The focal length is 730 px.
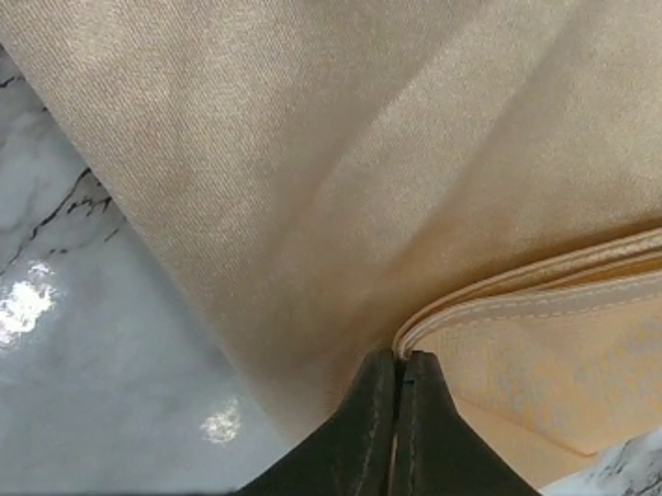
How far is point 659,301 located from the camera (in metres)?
0.175

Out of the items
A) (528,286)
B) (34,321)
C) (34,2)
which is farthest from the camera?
(528,286)

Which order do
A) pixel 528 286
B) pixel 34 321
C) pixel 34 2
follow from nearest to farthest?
pixel 34 2 < pixel 34 321 < pixel 528 286

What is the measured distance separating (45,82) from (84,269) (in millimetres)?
35

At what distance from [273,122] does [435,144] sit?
0.035m

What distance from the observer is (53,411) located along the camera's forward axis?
15.5 cm

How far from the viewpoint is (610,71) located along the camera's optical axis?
15.7 centimetres

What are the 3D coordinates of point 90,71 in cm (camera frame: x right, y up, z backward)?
(-4.0, 3.0, -13.1)

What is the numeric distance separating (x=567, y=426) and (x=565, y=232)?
53 mm

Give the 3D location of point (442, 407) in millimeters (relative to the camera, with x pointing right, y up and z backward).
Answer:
(17, -24, -108)

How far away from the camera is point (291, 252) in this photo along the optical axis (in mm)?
153

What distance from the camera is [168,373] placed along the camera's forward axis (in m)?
0.157

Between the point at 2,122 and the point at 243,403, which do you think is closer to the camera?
the point at 2,122

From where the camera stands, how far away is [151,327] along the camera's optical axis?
15.3 centimetres

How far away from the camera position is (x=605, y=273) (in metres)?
0.170

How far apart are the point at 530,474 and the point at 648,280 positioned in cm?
6.0

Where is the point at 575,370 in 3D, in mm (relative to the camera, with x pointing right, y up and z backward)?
(62, -31, -179)

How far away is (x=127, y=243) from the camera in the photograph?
0.477ft

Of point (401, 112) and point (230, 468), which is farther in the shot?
point (230, 468)

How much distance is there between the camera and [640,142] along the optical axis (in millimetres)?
164

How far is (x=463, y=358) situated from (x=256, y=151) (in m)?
0.069

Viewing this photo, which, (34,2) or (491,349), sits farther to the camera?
(491,349)
